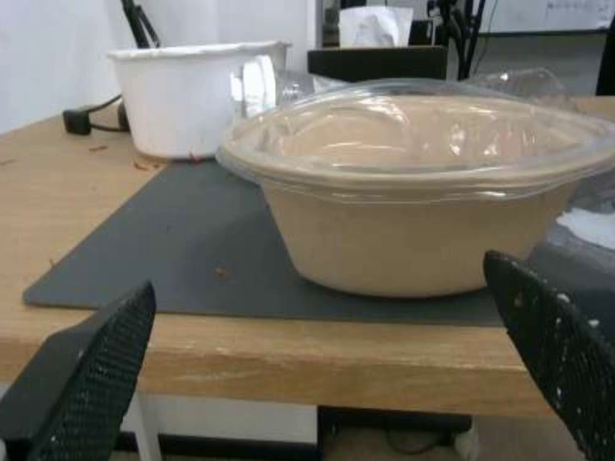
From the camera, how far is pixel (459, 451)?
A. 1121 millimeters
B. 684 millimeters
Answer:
A.
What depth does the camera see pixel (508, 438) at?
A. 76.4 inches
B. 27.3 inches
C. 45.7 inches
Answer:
C.
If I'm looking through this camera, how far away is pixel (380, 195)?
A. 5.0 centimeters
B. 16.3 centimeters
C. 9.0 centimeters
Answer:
B.
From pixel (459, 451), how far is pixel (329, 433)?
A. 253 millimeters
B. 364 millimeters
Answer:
B.
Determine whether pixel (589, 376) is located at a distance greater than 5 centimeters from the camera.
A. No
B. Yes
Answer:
B.
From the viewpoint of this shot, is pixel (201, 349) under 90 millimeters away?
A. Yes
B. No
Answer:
B.
